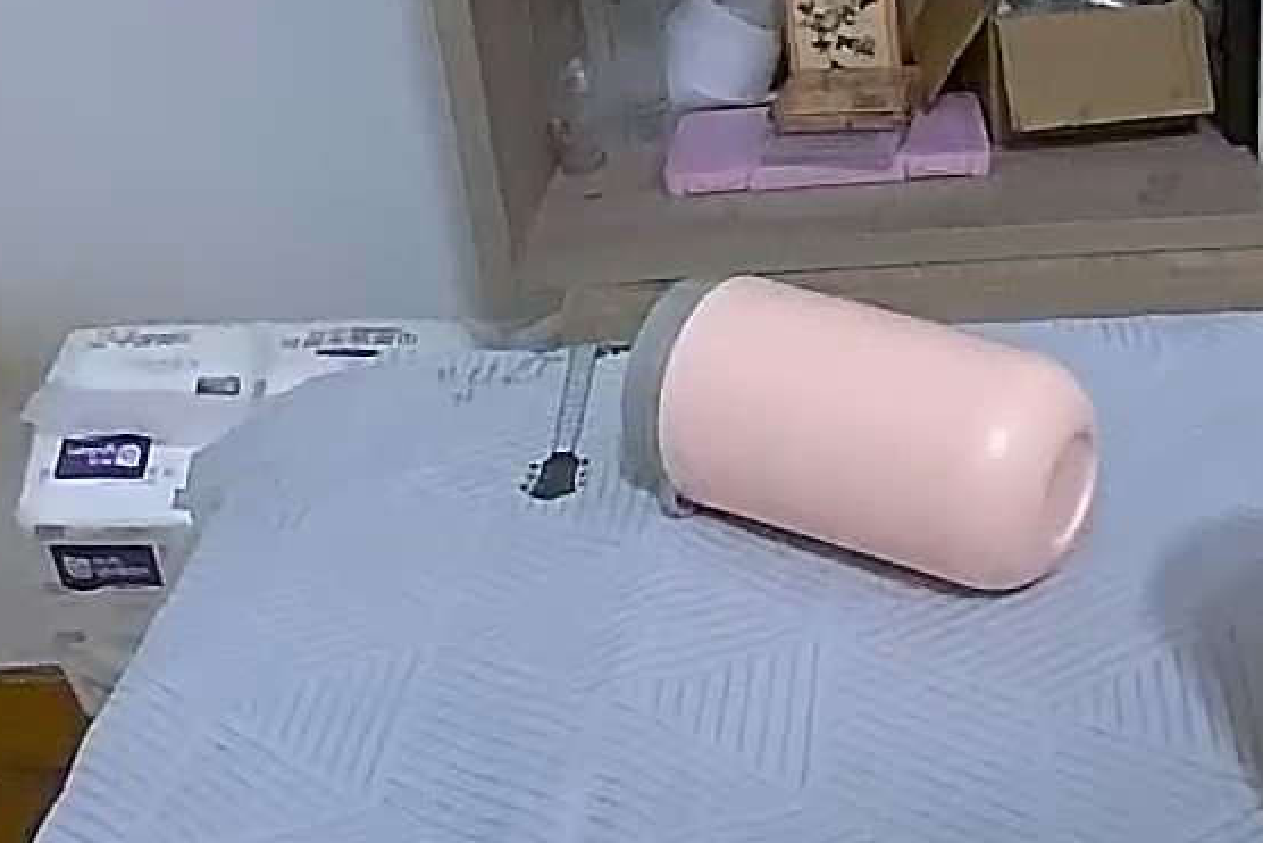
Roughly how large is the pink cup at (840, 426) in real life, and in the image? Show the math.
True size ≈ 12.3 cm
Opposite edges: (626, 361), (1093, 503)
Apparent size = √((1093 − 626)² + (503 − 361)²) = 488 px
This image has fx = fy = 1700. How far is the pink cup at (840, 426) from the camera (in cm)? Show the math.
Depth = focal length × true size ÷ apparent size = 1700 × 12.3 ÷ 488 = 42.8 cm
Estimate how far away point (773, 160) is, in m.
0.89
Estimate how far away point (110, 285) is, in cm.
125.7
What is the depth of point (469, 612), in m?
0.43
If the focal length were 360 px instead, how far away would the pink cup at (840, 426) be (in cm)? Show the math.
Depth = focal length × true size ÷ apparent size = 360 × 12.3 ÷ 488 = 9.1 cm
